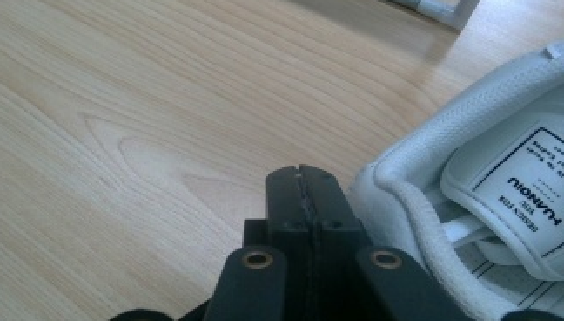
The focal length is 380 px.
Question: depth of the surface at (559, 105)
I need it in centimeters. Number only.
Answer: 15.6

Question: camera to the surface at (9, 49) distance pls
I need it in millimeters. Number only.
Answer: 234

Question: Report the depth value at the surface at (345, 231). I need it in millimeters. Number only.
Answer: 79

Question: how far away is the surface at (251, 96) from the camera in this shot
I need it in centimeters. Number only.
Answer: 23.0

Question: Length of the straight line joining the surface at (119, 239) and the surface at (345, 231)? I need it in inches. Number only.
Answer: 5.3

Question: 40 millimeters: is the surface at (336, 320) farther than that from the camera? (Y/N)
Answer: Y

